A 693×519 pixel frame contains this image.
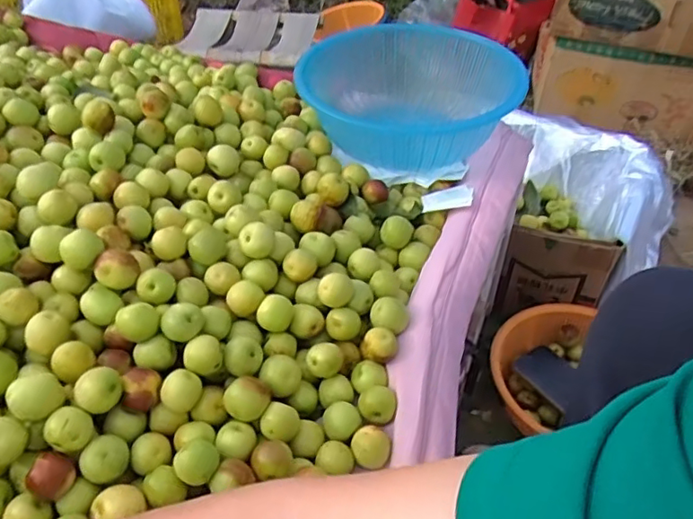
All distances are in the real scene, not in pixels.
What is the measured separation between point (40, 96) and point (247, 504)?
2.045 ft

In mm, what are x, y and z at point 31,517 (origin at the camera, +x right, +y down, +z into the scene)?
(-219, 180, 407)

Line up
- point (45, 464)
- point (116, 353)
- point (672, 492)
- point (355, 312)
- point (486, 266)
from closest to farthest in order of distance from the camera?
point (672, 492), point (45, 464), point (116, 353), point (355, 312), point (486, 266)

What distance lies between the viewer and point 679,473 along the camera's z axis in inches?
7.36

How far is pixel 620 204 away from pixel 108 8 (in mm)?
1324

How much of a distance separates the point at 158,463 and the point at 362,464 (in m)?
0.16

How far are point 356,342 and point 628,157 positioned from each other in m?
0.81

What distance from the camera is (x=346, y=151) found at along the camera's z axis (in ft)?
2.43

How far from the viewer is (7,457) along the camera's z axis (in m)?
0.41

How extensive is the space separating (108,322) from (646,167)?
0.96 m

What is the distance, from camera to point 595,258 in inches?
36.37

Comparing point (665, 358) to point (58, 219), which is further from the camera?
point (58, 219)

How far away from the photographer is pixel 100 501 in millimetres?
405

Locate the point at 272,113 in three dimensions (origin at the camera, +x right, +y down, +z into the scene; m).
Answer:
(-0.100, -0.197, 0.780)

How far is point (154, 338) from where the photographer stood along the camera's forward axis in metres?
0.48

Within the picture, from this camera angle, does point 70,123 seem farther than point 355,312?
Yes

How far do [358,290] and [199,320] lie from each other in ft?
0.50

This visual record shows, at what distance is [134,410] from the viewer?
0.46m

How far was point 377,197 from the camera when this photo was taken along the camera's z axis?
67.9 centimetres

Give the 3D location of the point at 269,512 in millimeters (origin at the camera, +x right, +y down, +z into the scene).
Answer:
(-35, 115, 266)

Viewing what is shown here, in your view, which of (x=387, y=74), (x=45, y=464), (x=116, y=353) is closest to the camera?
(x=45, y=464)

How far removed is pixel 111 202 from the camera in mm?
591

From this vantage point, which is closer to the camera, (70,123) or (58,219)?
(58,219)
